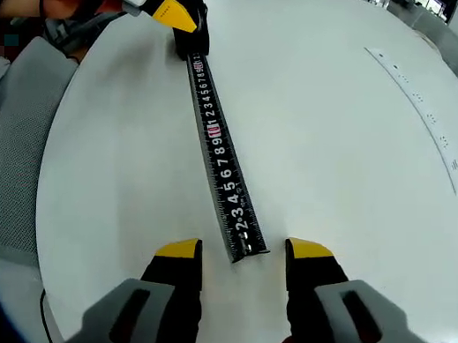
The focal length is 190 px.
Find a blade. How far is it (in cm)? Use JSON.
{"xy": [220, 156], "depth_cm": 14.2}
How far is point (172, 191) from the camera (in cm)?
14.3
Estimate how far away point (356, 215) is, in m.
0.133
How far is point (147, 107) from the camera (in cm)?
18.3
